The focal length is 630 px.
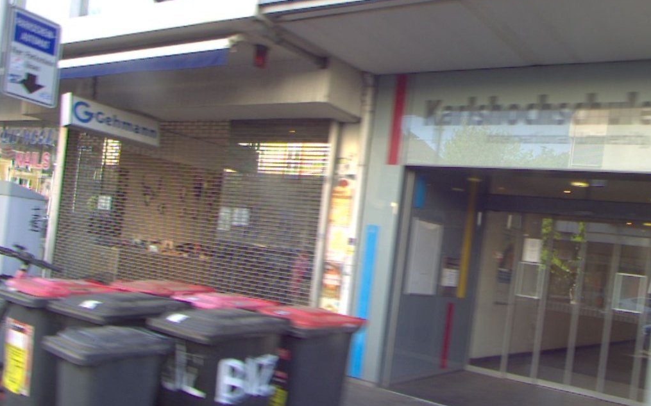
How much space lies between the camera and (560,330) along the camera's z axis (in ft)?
38.9

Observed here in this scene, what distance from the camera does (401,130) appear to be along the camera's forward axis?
7140mm

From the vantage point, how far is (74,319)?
402 cm

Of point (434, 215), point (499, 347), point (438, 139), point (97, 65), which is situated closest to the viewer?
point (438, 139)

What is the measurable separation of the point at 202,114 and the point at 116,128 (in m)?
1.19

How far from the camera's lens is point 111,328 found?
365 centimetres

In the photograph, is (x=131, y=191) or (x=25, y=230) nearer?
(x=25, y=230)

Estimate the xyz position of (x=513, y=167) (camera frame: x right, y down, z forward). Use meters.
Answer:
(1.87, -0.35, 6.15)

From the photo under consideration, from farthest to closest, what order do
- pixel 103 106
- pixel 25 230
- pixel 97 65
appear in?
1. pixel 103 106
2. pixel 97 65
3. pixel 25 230

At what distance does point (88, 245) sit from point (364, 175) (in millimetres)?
5534

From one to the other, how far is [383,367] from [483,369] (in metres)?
2.10

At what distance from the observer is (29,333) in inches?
170

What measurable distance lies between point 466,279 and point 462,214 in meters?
0.89

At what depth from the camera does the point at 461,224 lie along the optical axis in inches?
317

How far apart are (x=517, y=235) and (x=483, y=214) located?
1.74 meters

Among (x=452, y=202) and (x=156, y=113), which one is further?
(x=156, y=113)

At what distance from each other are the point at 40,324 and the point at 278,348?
5.05 feet

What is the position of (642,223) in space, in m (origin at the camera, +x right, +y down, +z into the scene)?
(3.88, 0.21, 7.33)

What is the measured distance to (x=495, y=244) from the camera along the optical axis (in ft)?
30.9

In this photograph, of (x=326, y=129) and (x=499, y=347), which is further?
(x=499, y=347)

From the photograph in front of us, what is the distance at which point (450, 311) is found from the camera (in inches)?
316

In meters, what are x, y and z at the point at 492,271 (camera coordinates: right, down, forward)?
(2.56, 0.99, 9.40)

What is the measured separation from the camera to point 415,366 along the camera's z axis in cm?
743
